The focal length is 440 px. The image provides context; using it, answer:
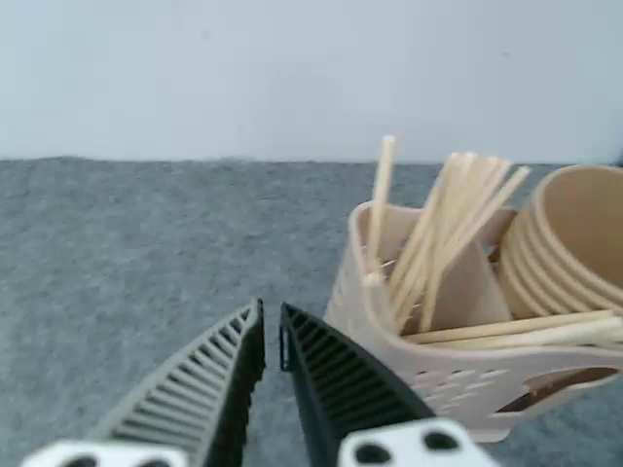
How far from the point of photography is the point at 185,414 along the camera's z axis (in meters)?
0.084

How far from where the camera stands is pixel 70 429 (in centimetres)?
27.3

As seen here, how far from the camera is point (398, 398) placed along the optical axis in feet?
0.288

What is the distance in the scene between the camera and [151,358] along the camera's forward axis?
311 millimetres

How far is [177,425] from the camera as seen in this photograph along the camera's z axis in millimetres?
82
